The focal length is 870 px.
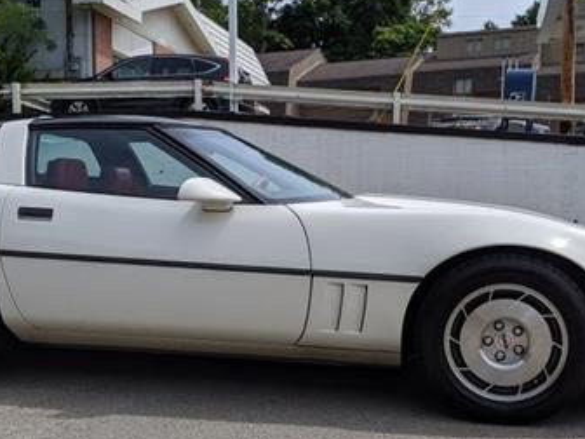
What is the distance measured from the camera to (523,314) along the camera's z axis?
362cm

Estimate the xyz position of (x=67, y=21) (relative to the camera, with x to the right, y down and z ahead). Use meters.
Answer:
(-5.14, -4.50, 19.82)

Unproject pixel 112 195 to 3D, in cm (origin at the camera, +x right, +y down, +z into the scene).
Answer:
(-84, -11, 403)

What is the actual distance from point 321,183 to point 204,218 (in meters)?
0.86

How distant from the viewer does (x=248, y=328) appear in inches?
150

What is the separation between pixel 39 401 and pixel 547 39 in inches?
905

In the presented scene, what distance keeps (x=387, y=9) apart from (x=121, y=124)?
62258mm

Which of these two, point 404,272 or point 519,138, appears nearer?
point 404,272

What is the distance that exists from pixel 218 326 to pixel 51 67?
17994mm

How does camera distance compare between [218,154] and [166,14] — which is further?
[166,14]

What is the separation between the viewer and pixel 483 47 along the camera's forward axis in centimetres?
5257

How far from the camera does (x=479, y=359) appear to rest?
3660 millimetres

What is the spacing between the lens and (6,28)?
16.6 meters

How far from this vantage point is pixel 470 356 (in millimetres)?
3665

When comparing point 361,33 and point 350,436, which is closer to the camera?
point 350,436

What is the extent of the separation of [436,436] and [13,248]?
207 centimetres

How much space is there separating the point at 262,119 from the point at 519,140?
3.61 meters

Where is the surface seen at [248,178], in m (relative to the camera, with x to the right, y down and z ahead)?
(-0.21, -0.19, 4.06)

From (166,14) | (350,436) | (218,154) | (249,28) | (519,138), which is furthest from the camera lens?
(249,28)

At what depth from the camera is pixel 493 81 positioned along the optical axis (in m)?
50.0

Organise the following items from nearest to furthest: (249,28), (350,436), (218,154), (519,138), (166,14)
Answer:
(350,436) → (218,154) → (519,138) → (166,14) → (249,28)

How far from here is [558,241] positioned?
3678 mm

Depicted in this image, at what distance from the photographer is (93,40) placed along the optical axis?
20324mm
